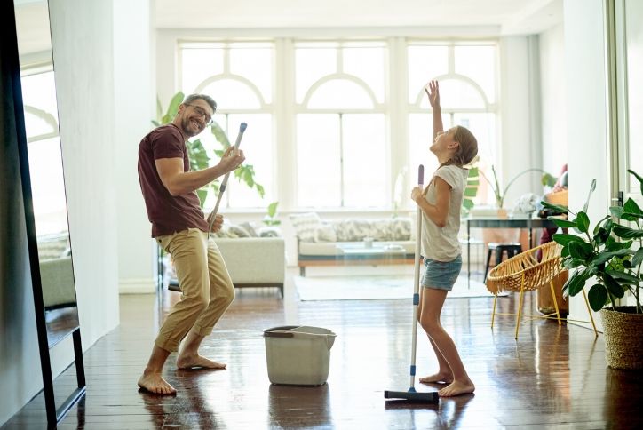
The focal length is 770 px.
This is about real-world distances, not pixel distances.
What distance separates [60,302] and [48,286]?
262 millimetres

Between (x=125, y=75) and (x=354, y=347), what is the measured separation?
445cm

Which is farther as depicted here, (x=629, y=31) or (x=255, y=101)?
(x=255, y=101)

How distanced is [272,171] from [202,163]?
4025mm

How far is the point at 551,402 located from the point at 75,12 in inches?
140

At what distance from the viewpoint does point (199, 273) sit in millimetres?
3748

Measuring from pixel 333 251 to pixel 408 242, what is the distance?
1.03m

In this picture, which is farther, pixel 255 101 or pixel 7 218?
pixel 255 101

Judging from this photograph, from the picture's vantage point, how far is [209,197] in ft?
39.7

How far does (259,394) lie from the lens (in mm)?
3646

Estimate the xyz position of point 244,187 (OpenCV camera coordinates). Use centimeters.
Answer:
(-124, -44, 1240)

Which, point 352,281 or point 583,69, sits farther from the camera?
point 352,281

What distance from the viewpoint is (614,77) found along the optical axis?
508 centimetres

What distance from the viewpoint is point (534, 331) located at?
5434mm

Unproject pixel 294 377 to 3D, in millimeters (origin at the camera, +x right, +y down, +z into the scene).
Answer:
(-135, 807, 3830)

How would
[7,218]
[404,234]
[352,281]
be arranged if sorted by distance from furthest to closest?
[404,234]
[352,281]
[7,218]

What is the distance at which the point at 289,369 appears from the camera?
3.83 m

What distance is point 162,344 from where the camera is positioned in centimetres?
368

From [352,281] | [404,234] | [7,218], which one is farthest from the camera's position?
[404,234]

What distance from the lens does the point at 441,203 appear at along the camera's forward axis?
3.50m

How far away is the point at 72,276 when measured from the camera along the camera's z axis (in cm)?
383

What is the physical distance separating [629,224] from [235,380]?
106 inches

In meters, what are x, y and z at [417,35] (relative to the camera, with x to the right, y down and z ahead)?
(1.54, -2.85, 12.27)
